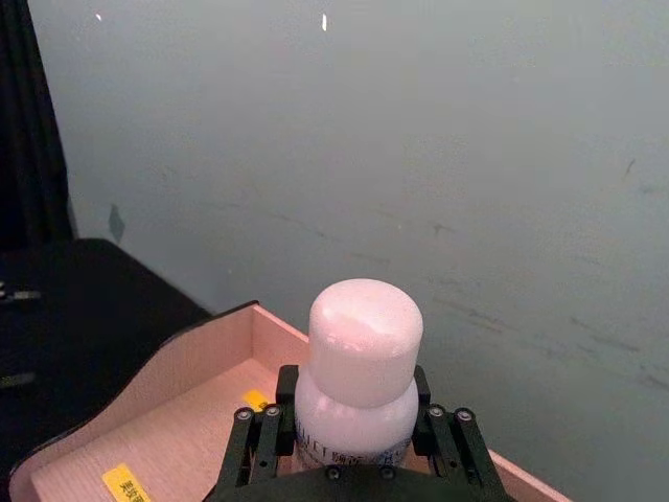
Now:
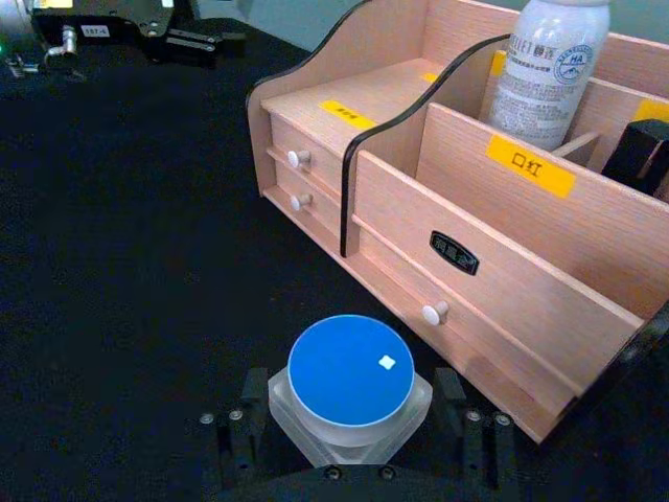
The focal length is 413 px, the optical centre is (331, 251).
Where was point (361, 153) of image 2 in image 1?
out of view
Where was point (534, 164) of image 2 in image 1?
out of view
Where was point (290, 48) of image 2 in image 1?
[155, 282]
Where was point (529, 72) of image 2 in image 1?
out of view
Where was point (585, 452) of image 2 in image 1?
out of view
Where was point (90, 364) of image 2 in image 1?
out of view
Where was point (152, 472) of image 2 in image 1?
out of view
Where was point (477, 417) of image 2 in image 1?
on the gripper
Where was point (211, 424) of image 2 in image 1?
on the gripper
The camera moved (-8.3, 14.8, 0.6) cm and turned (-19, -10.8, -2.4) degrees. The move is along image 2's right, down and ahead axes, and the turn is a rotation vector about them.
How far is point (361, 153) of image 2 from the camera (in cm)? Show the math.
Same point in image 1: out of view, so can't triangulate
Depth by eye ≈ 23.8 cm
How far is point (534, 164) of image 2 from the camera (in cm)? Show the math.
Same point in image 1: out of view, so can't triangulate
Depth by eye ≈ 21.4 cm
